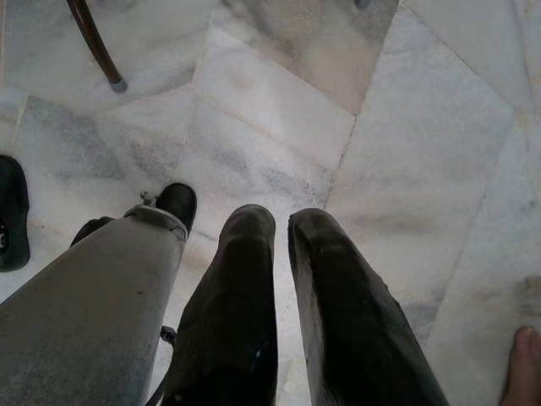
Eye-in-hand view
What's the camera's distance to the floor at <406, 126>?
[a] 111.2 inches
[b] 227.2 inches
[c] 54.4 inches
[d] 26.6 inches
[d] 26.6 inches
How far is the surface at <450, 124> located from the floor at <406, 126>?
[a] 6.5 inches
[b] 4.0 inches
[b] 4.0 inches
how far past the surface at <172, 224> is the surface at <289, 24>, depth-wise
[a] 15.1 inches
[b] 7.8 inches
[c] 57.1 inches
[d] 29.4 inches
[b] 7.8 inches
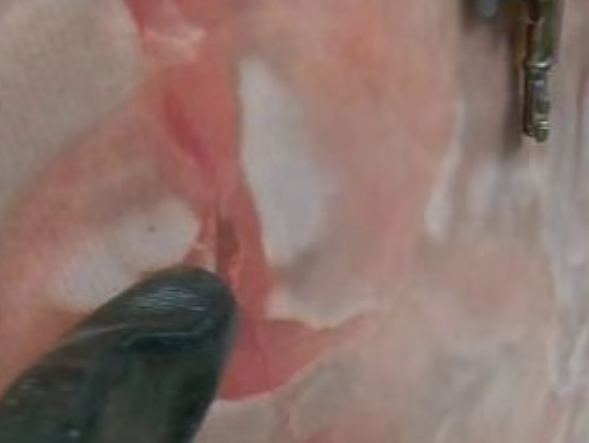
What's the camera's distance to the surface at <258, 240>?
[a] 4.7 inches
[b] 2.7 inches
[a] 4.7 inches
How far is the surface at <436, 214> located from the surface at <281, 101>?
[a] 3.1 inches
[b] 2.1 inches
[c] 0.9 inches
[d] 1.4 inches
[b] 2.1 inches
